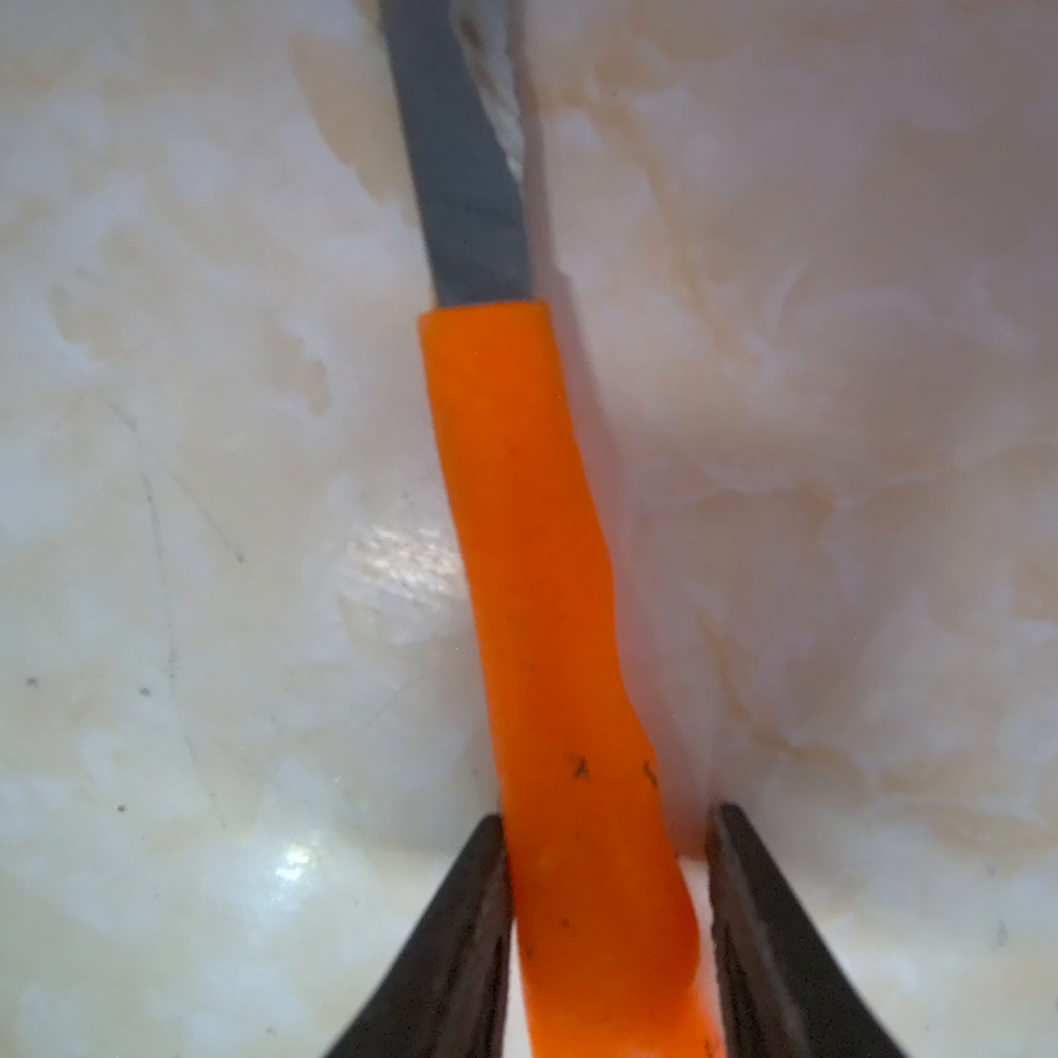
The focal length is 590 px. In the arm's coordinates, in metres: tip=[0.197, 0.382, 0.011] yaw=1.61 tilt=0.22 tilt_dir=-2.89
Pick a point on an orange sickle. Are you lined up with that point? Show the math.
Orange sickle: at (526, 551)
Where the gripper would land: (617, 852)
Error right in the picture ≈ -0.011 m
Error up in the picture ≈ 0.049 m
Picture right, in the arm's axes = (cos(yaw), sin(yaw)) = (cos(1.61), sin(1.61)) = (-0.039, 0.999)
Picture up, in the arm's axes = (-sin(yaw), cos(yaw)) = (-0.999, -0.039)
Move = error right × picture right + error up × picture up = -0.011 × (-0.039, 0.999) + 0.049 × (-0.999, -0.039) = (-0.049, -0.013) m
New position = tip + move = (0.197, 0.382) + (-0.049, -0.013) = (0.148, 0.369) m
Length of the move = √((-0.049)² + (-0.013)²) = 0.051 m
Lined up (within 0.02 m)? 0.051 ≥ 0.02, so no
